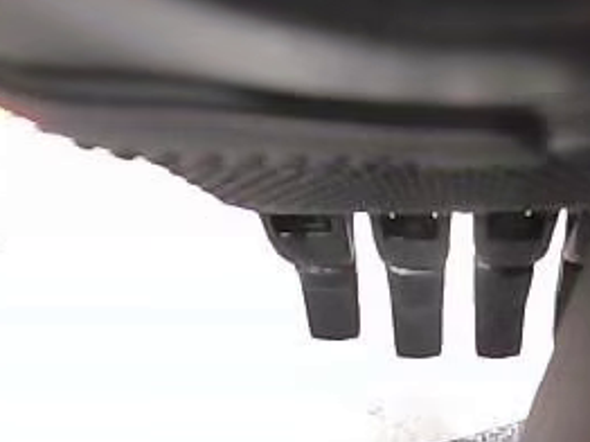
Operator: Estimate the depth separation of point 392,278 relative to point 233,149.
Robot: Around 9.0 cm.
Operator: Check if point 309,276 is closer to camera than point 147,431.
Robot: Yes.
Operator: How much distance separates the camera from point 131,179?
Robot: Around 62.8 cm.
